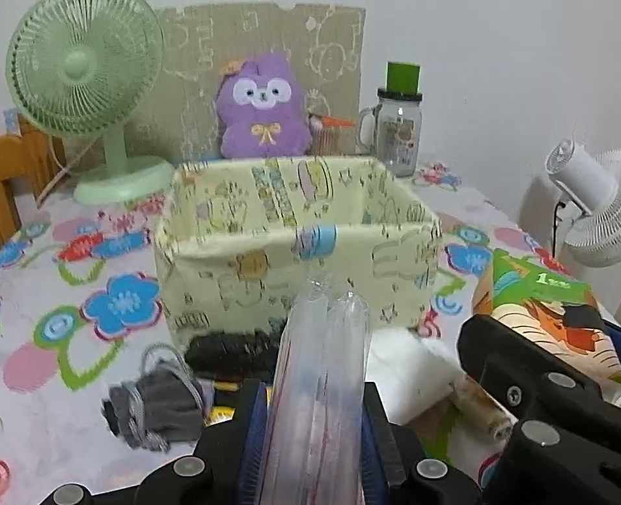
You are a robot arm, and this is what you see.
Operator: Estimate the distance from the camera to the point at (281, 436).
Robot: The point at (281, 436) is at a depth of 3.8 in.
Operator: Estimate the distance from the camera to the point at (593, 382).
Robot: The point at (593, 382) is at a depth of 2.9 in.
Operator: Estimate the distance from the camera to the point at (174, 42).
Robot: The point at (174, 42) is at a depth of 23.9 in.
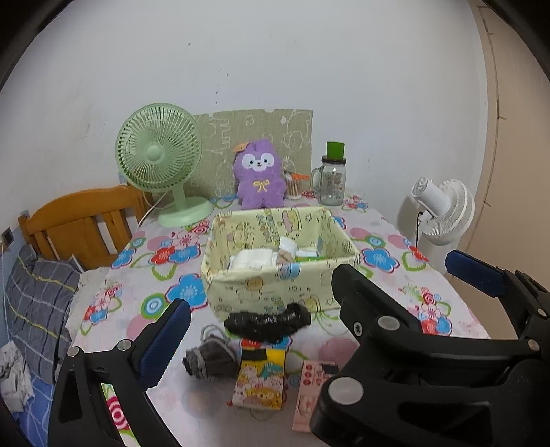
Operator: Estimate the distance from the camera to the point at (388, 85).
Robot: The point at (388, 85) is at a depth of 21.5 in.
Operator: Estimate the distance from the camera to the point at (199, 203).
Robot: The point at (199, 203) is at a depth of 23.9 in.
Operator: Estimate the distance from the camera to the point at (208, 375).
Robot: The point at (208, 375) is at a depth of 7.7 in.
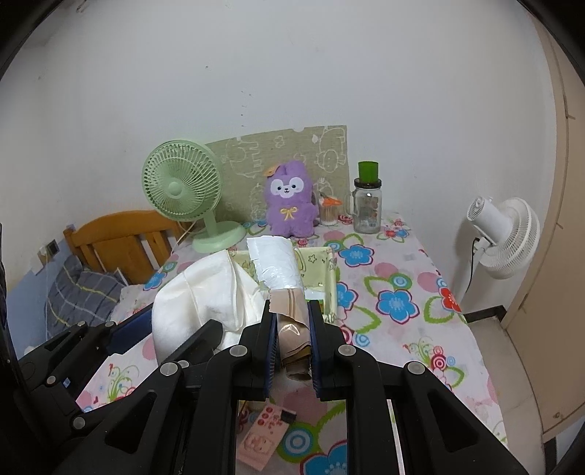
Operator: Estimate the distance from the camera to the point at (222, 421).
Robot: The point at (222, 421) is at a depth of 1.8 in.
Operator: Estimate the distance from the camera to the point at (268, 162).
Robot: The point at (268, 162) is at a depth of 25.8 in.
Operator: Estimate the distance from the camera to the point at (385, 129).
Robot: The point at (385, 129) is at a depth of 22.1 in.
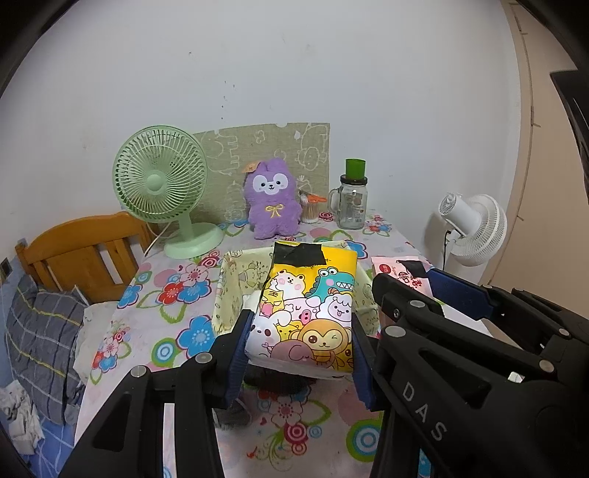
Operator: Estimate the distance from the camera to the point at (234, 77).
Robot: The point at (234, 77) is at a depth of 18.0 in.
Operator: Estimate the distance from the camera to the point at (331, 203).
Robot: The point at (331, 203) is at a depth of 24.3 in.
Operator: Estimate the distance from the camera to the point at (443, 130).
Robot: The point at (443, 130) is at a depth of 24.4 in.
